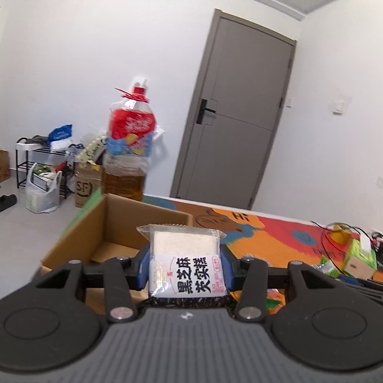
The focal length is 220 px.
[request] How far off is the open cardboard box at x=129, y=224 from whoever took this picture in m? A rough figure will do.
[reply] approximately 0.4 m
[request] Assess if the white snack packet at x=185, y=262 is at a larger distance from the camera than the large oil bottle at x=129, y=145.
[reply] no
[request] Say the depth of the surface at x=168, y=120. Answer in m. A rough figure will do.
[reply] approximately 1.9 m
